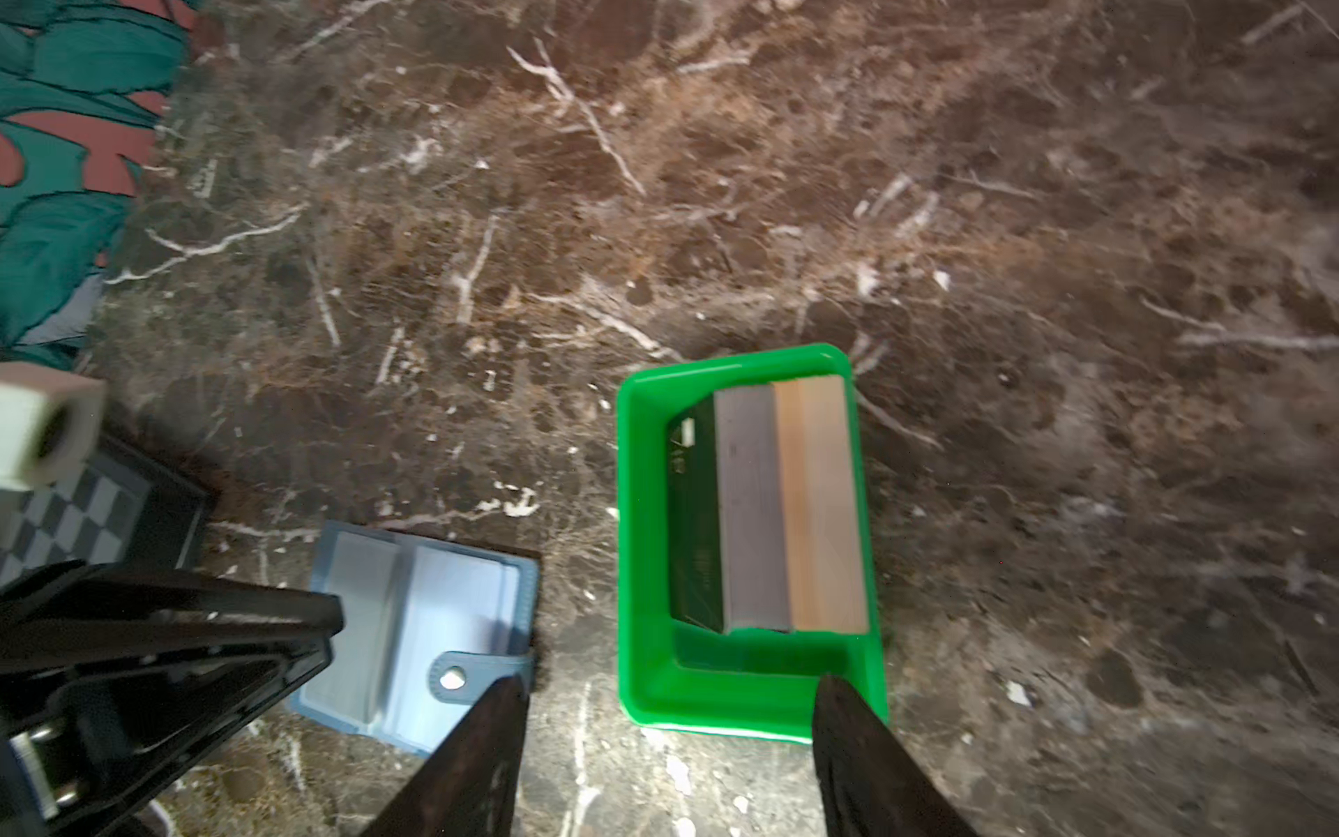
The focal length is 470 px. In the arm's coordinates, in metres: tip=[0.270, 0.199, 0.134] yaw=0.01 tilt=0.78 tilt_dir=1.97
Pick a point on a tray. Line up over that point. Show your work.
Tray: at (750, 714)
Spot straight below the gripper: (740, 640)
Offset right in the image ≈ 0.001 m
Offset up in the image ≈ -0.024 m
Image right, in the arm's axes = (cos(yaw), sin(yaw)) = (cos(0.01), sin(0.01)) = (1.000, 0.010)
Image up, in the arm's axes = (-sin(yaw), cos(yaw)) = (-0.010, 1.000)
Move = offset right * image right + offset up * image up = 0.001 * (1.000, 0.010) + (-0.024) * (-0.010, 1.000) = (0.001, -0.024) m
New position = tip + move = (0.270, 0.199) + (0.001, -0.024) = (0.271, 0.175) m
Length of the move = sqrt(0.001^2 + (-0.024)^2) = 0.024 m
Lined up before moving (within 0.02 m)? 0.024 >= 0.02, so no
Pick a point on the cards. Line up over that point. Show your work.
Cards: at (768, 506)
Spot straight below the gripper: (740, 640)
Offset right in the image ≈ 0.013 m
Offset up in the image ≈ 0.044 m
Image right, in the arm's axes = (cos(yaw), sin(yaw)) = (cos(0.01), sin(0.01)) = (1.000, 0.010)
Image up, in the arm's axes = (-sin(yaw), cos(yaw)) = (-0.010, 1.000)
Move = offset right * image right + offset up * image up = 0.013 * (1.000, 0.010) + 0.044 * (-0.010, 1.000) = (0.013, 0.044) m
New position = tip + move = (0.270, 0.199) + (0.013, 0.044) = (0.283, 0.243) m
Length of the move = sqrt(0.013^2 + 0.044^2) = 0.046 m
Lined up before moving (within 0.02 m)? 0.046 >= 0.02, so no
